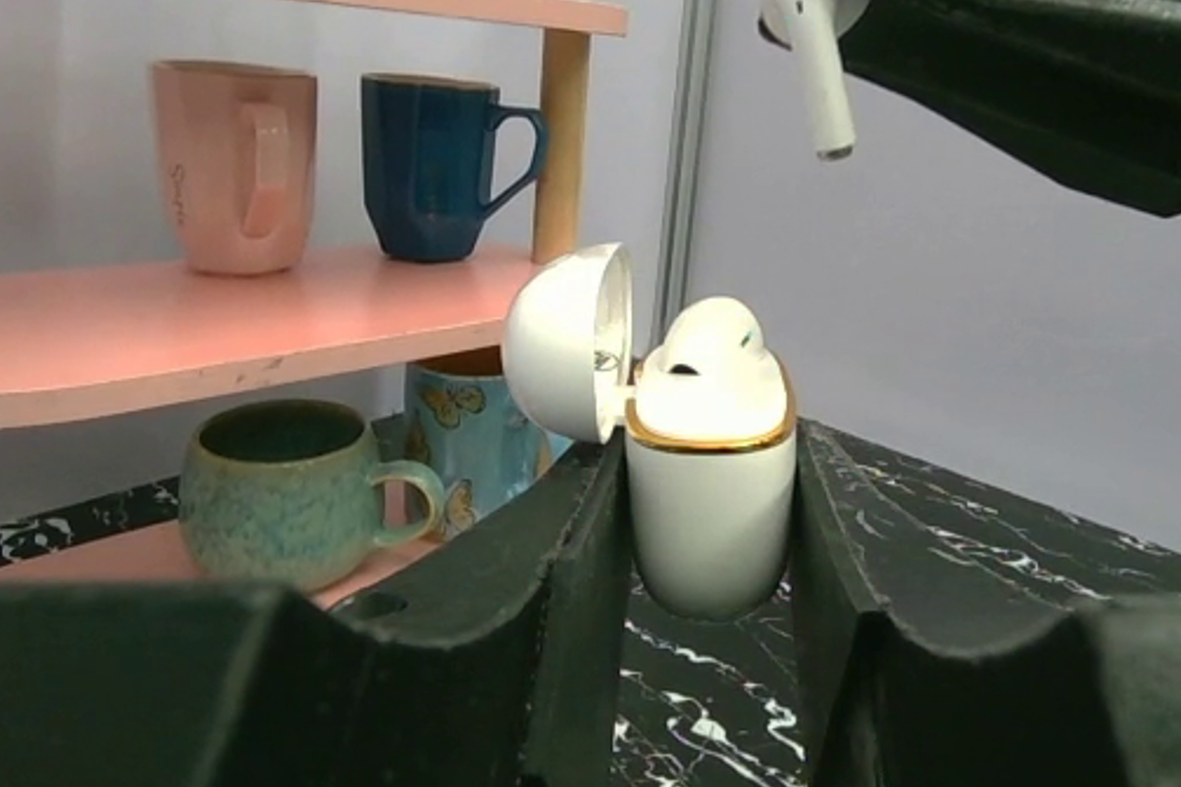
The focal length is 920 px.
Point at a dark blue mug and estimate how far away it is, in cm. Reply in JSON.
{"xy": [426, 128], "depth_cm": 54.3}
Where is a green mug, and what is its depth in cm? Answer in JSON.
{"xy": [280, 482], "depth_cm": 47.2}
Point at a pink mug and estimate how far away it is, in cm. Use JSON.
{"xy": [233, 118], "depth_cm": 46.2}
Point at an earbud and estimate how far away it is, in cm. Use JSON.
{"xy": [813, 10], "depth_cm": 12.0}
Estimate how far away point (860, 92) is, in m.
0.907
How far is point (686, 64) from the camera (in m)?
1.006
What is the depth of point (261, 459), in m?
0.516
